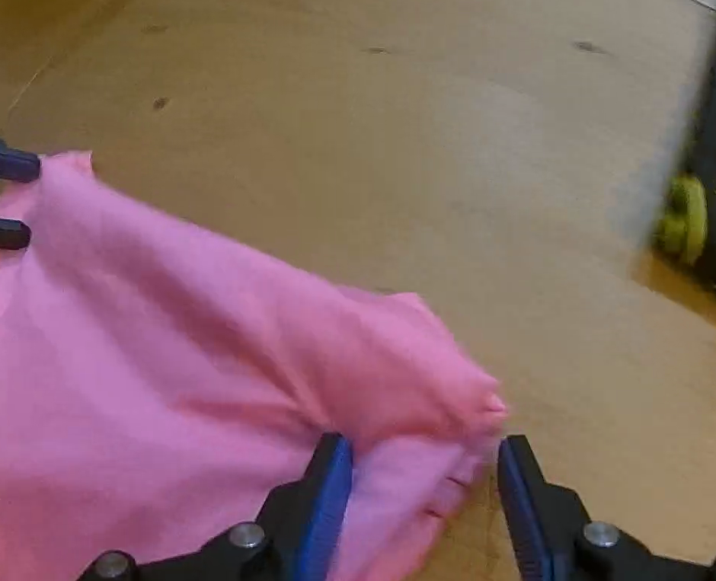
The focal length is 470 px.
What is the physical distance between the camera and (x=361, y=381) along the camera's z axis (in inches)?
4.80

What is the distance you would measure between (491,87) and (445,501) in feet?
0.46

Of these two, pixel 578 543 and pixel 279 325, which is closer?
pixel 578 543

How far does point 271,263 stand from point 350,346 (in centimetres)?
3.5

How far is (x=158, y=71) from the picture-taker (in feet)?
0.63

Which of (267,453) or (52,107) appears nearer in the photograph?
(267,453)

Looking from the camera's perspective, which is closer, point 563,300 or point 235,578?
point 235,578

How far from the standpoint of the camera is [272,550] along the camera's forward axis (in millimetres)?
75

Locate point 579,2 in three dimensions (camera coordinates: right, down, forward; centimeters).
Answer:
(9.8, -13.8, 17.3)

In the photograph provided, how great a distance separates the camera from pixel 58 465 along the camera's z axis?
0.12m

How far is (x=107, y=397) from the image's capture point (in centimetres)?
13.5

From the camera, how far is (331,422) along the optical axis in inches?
4.91

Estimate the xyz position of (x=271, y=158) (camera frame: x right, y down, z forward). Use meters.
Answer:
(-0.031, -0.046, 0.159)

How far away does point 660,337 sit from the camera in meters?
0.12

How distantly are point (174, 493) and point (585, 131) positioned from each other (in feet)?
0.59

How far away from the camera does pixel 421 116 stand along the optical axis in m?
0.15

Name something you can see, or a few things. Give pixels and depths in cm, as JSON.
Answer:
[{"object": "pink cloth", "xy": [140, 350], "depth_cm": 14.0}]

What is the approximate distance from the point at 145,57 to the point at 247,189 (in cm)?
11.9
